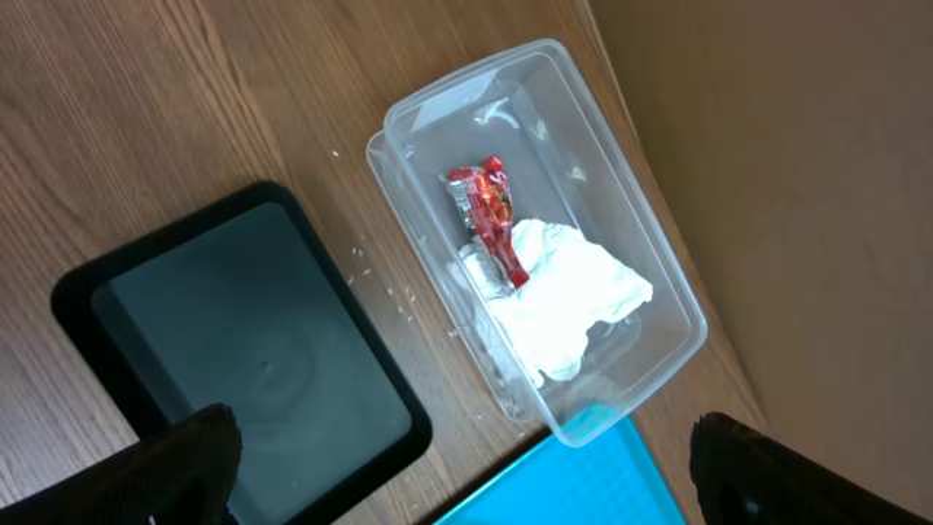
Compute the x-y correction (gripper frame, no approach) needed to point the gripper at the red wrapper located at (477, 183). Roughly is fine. Right: 1 centimeter, down: 6 centimeters
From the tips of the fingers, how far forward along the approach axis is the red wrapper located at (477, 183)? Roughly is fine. Approx. 39 centimeters
